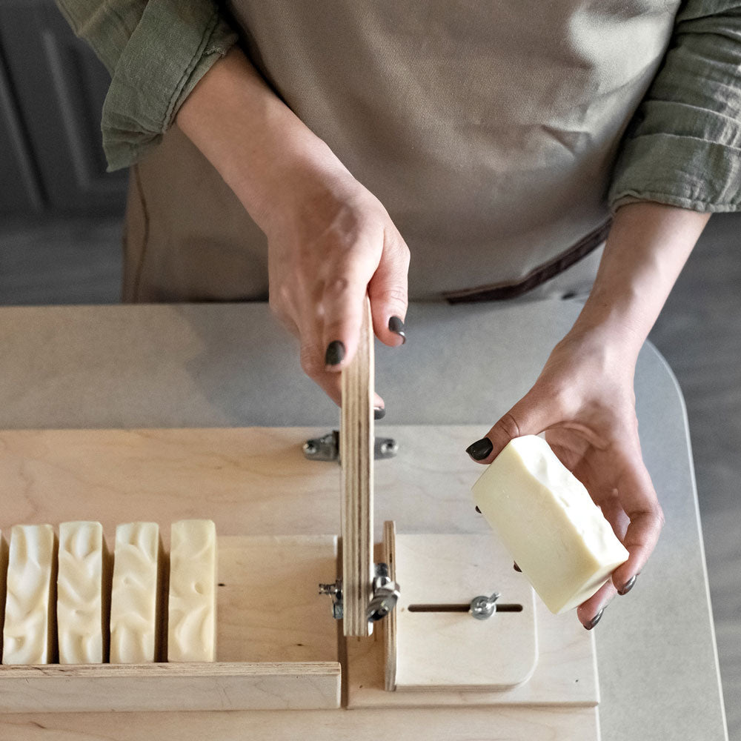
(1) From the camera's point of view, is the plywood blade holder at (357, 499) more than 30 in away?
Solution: No.
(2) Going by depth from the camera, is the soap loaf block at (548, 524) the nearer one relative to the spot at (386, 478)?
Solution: Yes.
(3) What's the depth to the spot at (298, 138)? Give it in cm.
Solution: 64.7 cm.
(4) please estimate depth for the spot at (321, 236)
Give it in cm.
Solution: 60.4 cm.
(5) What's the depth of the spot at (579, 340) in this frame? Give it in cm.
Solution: 70.0 cm.
